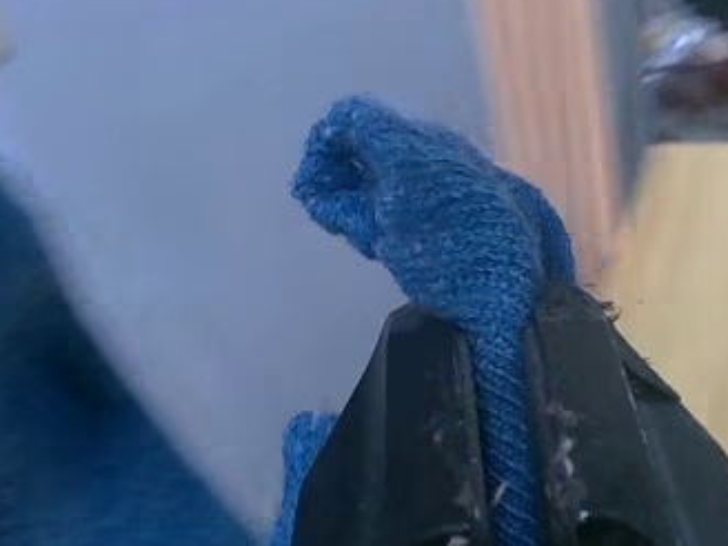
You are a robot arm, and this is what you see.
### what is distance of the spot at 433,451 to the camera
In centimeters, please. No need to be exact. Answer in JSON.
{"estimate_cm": 7}

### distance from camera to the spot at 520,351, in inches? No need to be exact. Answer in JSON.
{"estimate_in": 3}

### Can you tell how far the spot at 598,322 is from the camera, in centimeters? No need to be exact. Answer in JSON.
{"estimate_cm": 8}

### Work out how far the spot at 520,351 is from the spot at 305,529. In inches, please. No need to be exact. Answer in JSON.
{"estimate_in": 1}

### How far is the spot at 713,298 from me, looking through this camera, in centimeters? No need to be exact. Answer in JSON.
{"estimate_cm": 33}

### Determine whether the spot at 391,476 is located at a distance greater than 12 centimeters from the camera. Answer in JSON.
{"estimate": false}

